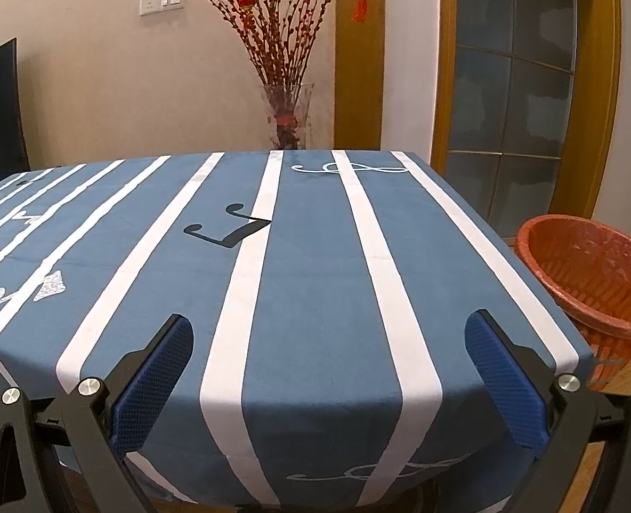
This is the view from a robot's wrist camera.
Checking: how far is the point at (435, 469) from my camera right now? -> about 10.5 inches
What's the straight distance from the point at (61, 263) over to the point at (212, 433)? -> about 11.3 inches
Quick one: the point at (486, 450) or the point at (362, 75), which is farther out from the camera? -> the point at (362, 75)
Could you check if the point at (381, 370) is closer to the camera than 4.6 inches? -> no
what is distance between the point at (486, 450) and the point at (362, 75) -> about 39.9 inches
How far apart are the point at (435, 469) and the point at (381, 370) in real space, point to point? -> about 6.3 inches
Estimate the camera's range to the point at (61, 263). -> about 12.6 inches
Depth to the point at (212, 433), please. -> about 8.2 inches
